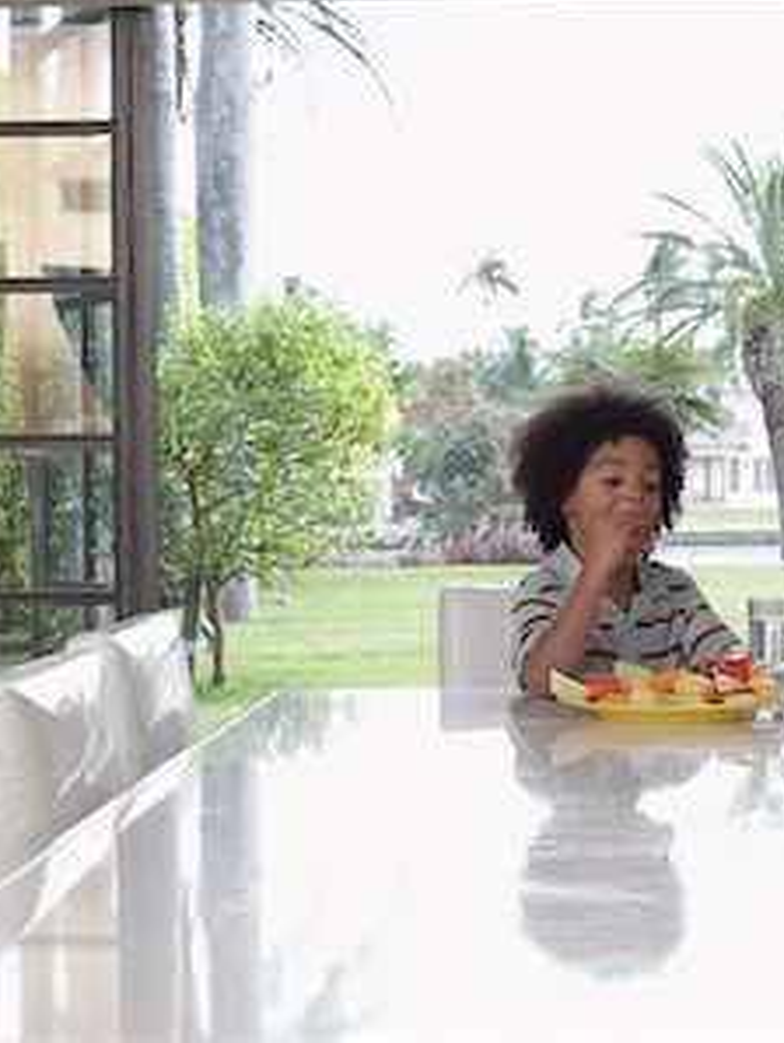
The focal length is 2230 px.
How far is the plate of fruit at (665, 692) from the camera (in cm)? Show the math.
Edges: (550, 698), (777, 680)
Real size ≈ 27.3 cm
Size in pixels = √((777 − 550)² + (698 − 680)²) = 228 px
Depth = focal length × real size ÷ size in pixels = 2230 × 27.3 ÷ 228 = 267.0 cm
